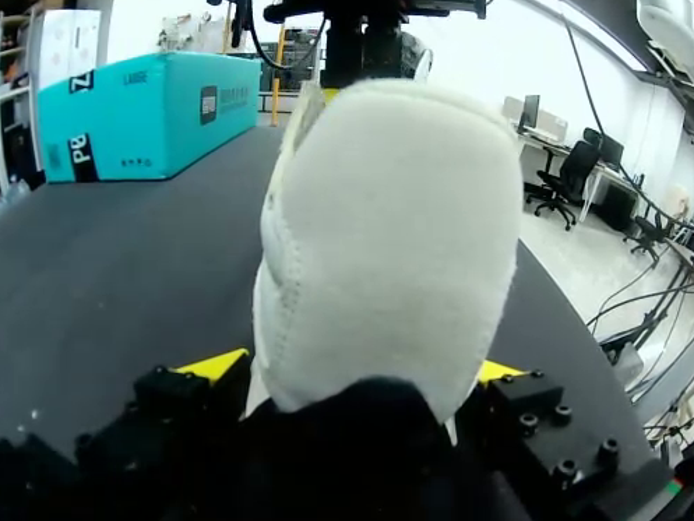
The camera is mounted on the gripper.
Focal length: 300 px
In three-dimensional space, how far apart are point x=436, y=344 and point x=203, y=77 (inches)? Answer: 16.9 in.
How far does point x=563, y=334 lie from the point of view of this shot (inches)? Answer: 6.6 in.
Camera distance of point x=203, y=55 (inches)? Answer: 11.3 in.
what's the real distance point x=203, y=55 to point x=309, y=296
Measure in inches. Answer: 15.9 in.
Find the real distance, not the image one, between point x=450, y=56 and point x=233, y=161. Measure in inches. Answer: 121.7 in.
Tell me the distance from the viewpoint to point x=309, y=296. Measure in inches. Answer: 2.5 in.
